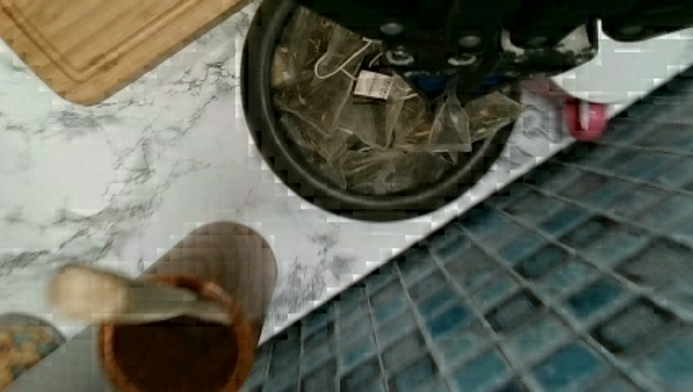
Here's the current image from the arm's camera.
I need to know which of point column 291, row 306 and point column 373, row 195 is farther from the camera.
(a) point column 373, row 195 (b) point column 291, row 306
b
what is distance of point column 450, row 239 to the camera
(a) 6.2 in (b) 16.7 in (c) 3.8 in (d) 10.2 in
b
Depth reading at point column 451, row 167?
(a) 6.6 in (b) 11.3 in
b
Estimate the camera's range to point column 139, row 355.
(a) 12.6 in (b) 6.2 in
a
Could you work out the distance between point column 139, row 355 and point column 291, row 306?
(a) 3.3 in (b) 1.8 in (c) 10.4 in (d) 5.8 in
d
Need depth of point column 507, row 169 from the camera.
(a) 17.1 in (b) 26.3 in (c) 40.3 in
a
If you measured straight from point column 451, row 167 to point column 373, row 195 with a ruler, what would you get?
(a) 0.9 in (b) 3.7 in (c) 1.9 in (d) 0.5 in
c
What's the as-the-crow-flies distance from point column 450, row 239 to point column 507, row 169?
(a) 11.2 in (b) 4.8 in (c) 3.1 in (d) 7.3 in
c
